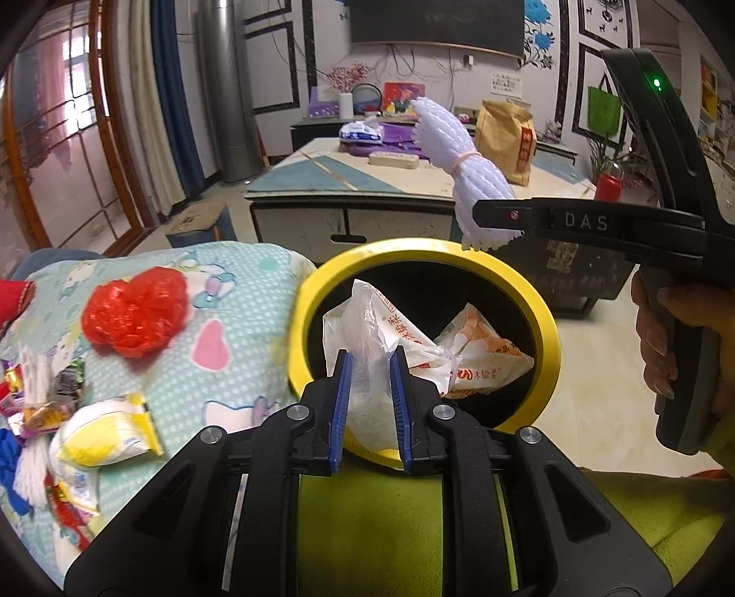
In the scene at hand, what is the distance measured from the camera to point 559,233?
0.10m

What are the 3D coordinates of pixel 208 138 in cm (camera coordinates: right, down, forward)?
(-133.1, -128.6, 183.8)

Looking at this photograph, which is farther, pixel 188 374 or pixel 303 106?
pixel 303 106

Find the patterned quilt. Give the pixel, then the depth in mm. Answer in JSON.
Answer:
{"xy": [239, 322], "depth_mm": 180}

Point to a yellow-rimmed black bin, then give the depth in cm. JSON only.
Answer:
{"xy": [547, 322], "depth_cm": 24.7}

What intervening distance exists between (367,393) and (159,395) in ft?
0.44

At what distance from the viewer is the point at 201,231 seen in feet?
3.40

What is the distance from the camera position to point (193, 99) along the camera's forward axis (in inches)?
60.08

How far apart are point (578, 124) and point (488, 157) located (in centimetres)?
169.8

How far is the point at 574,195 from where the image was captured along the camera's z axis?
0.72m

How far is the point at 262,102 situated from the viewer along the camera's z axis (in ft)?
6.08

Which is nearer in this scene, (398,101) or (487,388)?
(487,388)

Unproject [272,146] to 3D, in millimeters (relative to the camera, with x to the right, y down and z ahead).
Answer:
(-839, -1289, 2156)

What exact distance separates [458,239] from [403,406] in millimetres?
726

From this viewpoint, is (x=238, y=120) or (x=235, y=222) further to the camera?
(x=238, y=120)

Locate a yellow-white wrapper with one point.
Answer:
[106, 436]

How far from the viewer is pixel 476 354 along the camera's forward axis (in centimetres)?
17.6

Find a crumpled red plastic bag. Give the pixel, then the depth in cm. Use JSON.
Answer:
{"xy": [136, 317], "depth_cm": 14.2}

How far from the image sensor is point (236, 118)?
67.11 inches

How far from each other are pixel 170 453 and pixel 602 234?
230 millimetres

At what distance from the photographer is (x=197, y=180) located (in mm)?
1743
